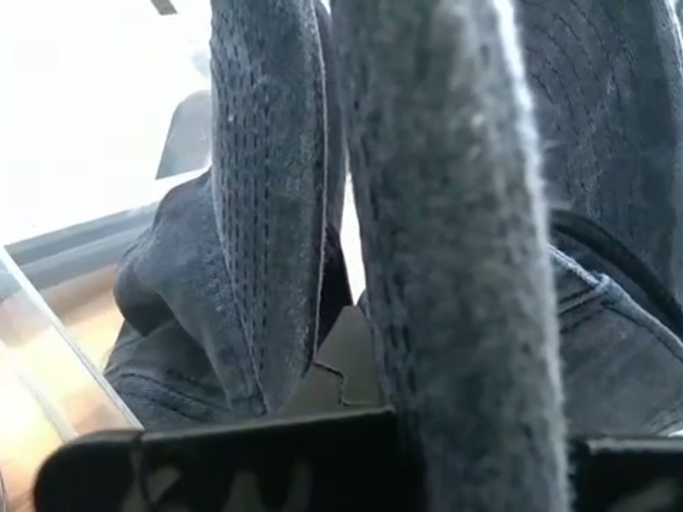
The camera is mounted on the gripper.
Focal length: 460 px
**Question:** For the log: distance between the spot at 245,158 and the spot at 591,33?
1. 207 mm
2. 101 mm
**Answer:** 2

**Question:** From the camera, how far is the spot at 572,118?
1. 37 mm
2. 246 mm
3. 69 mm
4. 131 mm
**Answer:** 4

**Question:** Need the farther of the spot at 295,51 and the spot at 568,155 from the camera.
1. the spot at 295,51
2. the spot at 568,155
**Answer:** 2

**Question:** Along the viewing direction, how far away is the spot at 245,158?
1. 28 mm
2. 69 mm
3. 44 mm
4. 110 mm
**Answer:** 4

